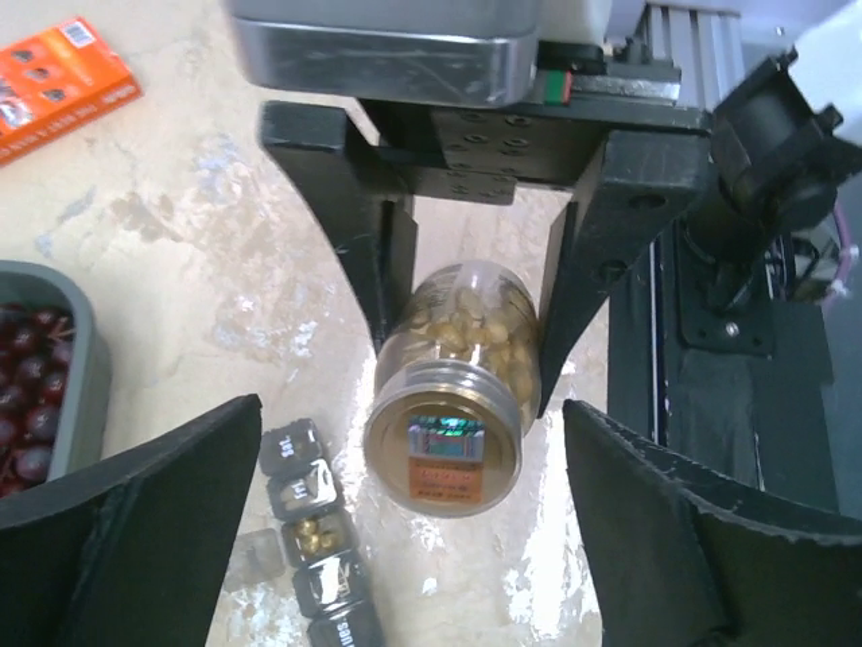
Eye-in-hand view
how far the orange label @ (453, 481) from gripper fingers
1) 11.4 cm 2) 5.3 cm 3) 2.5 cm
3) 2.5 cm
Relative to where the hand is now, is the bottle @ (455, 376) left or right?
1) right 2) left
1) right
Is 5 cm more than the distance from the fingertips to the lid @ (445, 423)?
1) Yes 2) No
1) Yes
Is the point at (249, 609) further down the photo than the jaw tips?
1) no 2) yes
2) yes
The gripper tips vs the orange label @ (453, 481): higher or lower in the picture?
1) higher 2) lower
1) higher
